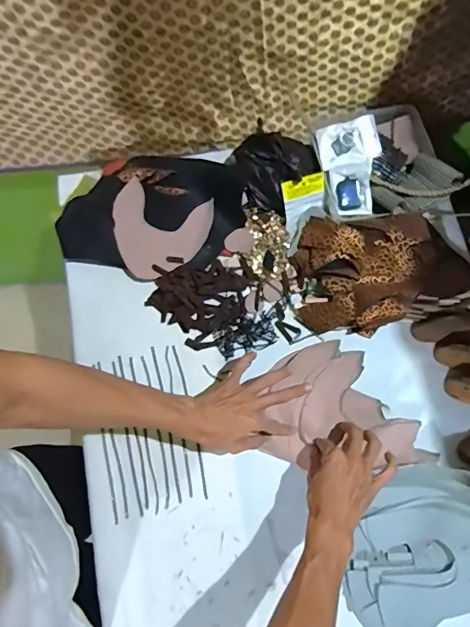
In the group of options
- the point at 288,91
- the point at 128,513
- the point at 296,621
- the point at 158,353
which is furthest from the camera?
the point at 288,91

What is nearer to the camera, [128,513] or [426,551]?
[426,551]

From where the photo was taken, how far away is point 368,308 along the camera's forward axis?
0.67 metres

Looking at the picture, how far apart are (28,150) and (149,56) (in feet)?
1.14

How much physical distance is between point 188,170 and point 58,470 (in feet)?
1.85

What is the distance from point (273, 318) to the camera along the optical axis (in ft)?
2.38

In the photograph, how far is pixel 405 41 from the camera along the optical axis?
70.9cm

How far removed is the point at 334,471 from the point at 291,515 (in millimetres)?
140

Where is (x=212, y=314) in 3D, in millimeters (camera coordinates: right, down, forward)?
(-37, 2, 717)

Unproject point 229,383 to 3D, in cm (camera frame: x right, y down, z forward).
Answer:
(-0.8, 10.0, 62.1)

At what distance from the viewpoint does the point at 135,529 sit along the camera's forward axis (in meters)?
0.63

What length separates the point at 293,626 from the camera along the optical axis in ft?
1.31

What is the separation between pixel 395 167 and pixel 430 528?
0.56 m

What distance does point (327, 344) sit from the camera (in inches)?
26.95

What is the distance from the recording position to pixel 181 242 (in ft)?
2.41

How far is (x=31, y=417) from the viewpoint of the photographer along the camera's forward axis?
16.25 inches

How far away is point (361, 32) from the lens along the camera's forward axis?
686 millimetres

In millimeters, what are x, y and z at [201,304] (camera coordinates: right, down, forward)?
(-55, -16, 716)

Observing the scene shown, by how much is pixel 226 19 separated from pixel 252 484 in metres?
0.69

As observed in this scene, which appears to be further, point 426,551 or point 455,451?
point 455,451

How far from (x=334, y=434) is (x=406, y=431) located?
111 millimetres

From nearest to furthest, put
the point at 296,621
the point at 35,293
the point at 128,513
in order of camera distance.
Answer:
the point at 296,621
the point at 128,513
the point at 35,293

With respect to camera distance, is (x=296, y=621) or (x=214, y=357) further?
(x=214, y=357)
